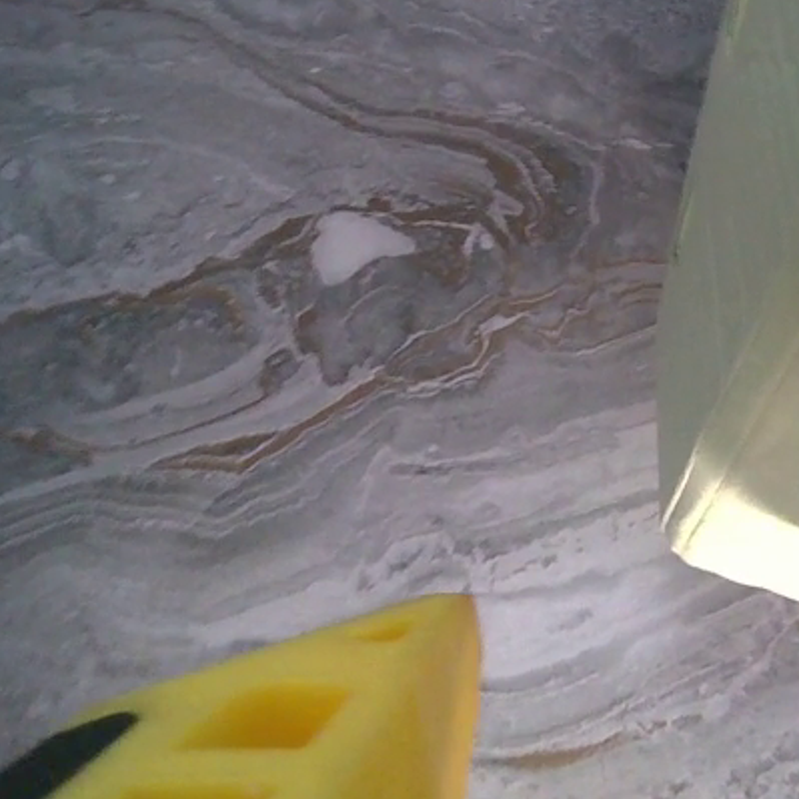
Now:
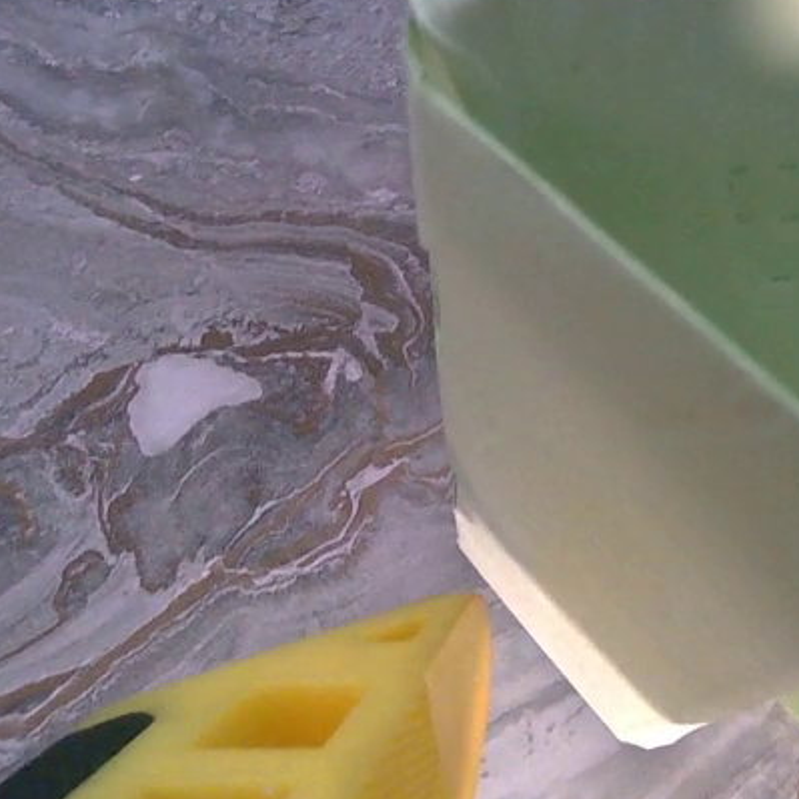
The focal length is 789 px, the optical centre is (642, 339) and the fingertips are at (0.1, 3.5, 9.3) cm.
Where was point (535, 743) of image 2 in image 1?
[620, 533]
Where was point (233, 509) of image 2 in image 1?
[391, 333]
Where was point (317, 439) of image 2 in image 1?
[457, 289]
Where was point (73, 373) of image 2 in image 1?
[268, 216]
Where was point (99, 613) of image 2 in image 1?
[292, 394]
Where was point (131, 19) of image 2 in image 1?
out of view
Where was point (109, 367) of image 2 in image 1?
[296, 215]
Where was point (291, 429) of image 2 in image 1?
[437, 279]
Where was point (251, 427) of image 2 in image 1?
[406, 274]
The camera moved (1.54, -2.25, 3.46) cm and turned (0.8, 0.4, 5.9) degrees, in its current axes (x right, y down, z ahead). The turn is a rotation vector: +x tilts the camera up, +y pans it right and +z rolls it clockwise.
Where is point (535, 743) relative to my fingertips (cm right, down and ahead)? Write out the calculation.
In image 1: (620, 533)
Lens distortion: small
Without the rotation = (620, 533) rotated by (-0.8, -0.4, -5.9) degrees = (635, 546)
Parallax in y = 546 − 743 = -197 px
Pixels from centre = 546 − 339 = 207 px
Depth = (focal length × move down − pixels from centre × move ahead) / parallax = (789 × (-2.25) − 207 × 3.46) / (-197) = (-1775.25 − 716.22) / (-197) = -2491.47 / (-197) = 12.6 cm
Right of the camera = (x − centre x) × depth / focal length = (535 − 642) × 12.6 / 789 = -1.7 cm
Down from the camera = (y − centre y) × depth / focal length = (743 − 339) × 12.6 / 789 = 6.5 cm
From the fingertips = (right, down, depth) − fingertips = (-1.7, 6.5, 12.6) − (0.1, 3.5, 9.3) = (-1.8, 3.0, 3.3) cm
Would the fingertips close on that exact spot? no
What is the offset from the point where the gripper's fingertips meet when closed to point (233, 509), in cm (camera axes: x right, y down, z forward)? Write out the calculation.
In image 1: (391, 333)
Lens distortion: small
Without the rotation = (391, 333) rotated by (-0.8, -0.4, -5.9) degrees = (386, 370)
Parallax in x = 386 − 233 = 153 px
Pixels from centre = 386 − 642 = -256 px
Depth = (focal length × move right − pixels from centre × move ahead) / parallax = (789 × 1.54 − (-256) × 3.46) / 153 = (1215.06 − (-885.76)) / 153 = 2100.82 / 153 = 13.7 cm
Right of the camera = (x − centre x) × depth / focal length = (233 − 642) × 13.7 / 789 = -7.1 cm
Down from the camera = (y − centre y) × depth / focal length = (509 − 339) × 13.7 / 789 = 3.0 cm
From the fingertips = (right, down, depth) − fingertips = (-7.1, 3.0, 13.7) − (0.1, 3.5, 9.3) = (-7.2, -0.5, 4.4) cm
Would the fingertips close on that exact spot? no
